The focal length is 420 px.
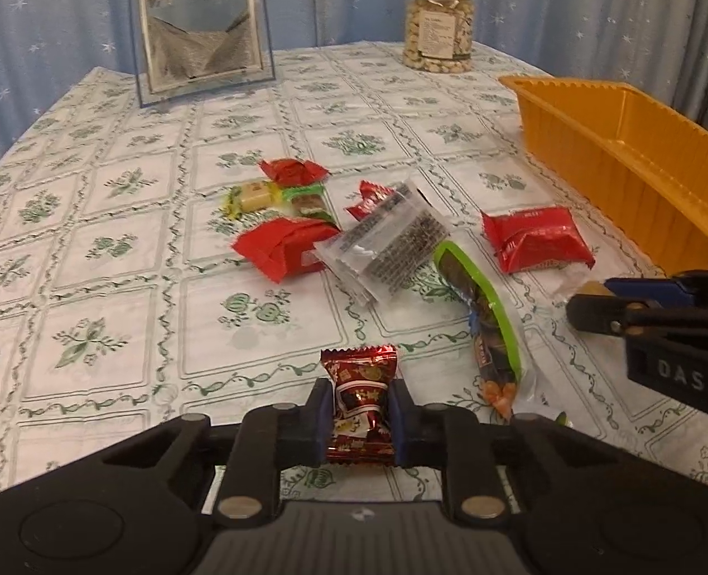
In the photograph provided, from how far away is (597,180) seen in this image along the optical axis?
268 millimetres

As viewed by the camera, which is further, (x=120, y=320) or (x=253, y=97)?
(x=253, y=97)

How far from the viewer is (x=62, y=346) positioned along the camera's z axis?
0.20m

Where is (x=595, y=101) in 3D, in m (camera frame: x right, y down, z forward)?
(0.256, -0.199, 0.357)

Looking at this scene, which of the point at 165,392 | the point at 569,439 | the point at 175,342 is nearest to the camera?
the point at 569,439

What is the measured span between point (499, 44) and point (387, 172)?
2.544 feet

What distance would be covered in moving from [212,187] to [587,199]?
11.86 inches

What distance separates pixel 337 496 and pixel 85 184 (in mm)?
343

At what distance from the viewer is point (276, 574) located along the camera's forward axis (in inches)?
1.81

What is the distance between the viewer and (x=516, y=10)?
30.20 inches

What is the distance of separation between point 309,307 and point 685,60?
142.7 cm

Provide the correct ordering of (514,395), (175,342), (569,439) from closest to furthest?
(569,439), (514,395), (175,342)

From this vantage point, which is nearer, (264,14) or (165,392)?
(165,392)

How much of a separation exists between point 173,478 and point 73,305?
0.21 metres

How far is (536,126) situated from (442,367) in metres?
0.24

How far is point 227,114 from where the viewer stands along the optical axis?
40.6cm

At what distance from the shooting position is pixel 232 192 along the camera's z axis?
11.38 inches

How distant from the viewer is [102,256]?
25.0 centimetres

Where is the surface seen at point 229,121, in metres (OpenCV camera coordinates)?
(-0.129, -0.169, 0.391)

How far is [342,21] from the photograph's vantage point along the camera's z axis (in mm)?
677

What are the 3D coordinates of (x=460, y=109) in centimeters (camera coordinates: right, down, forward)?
(11.5, -19.4, 41.5)

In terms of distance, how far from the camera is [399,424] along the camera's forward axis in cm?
10.6
